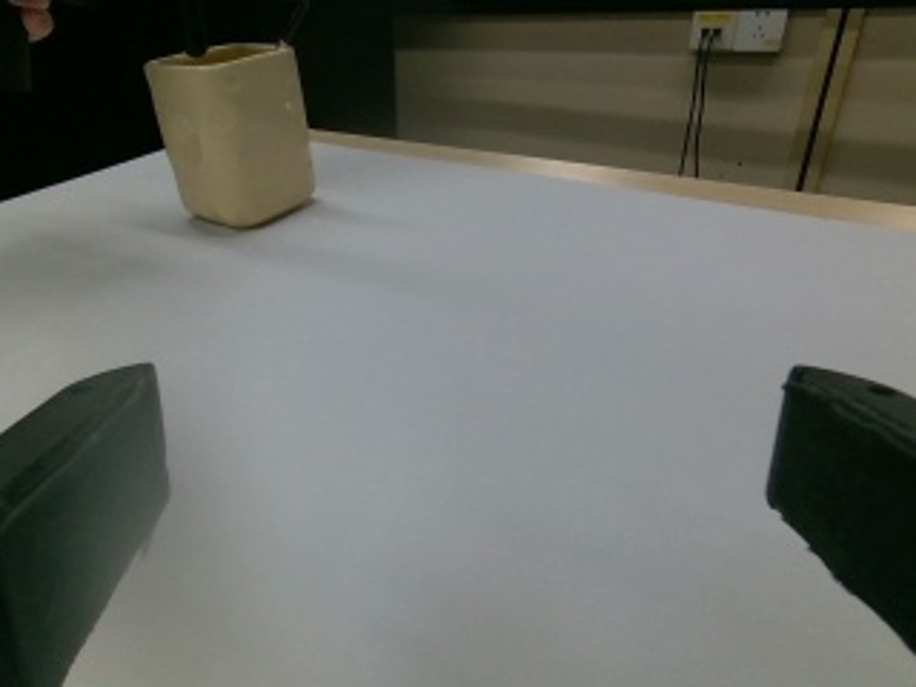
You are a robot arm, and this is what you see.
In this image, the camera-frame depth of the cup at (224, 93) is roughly 0.384 m.
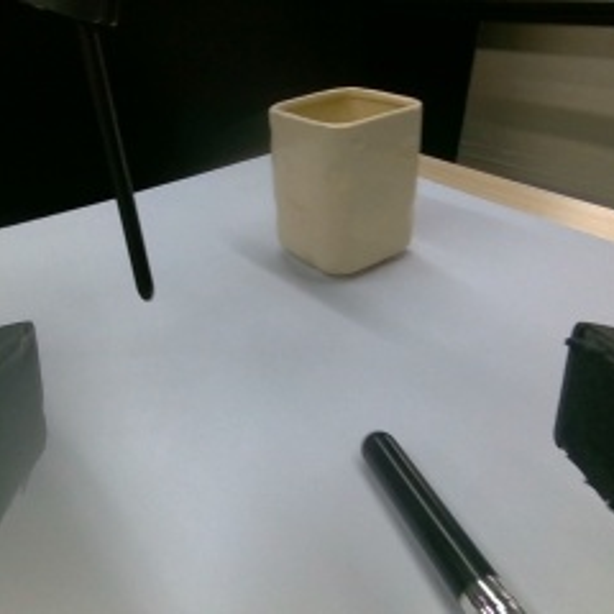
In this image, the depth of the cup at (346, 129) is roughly 0.329 m.
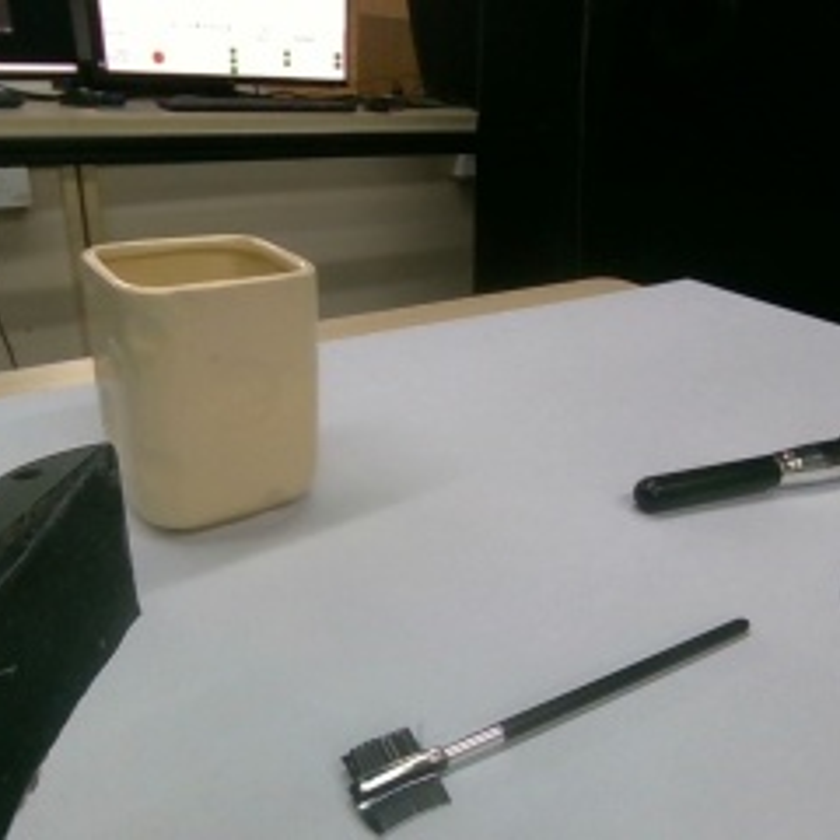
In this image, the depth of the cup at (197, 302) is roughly 0.281 m.
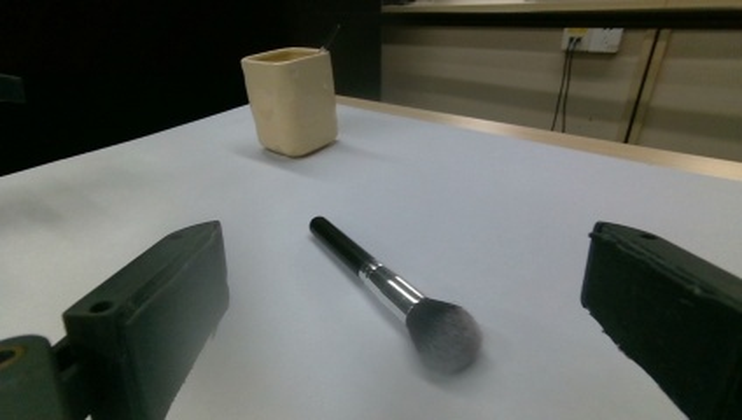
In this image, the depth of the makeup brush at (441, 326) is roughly 0.187 m.
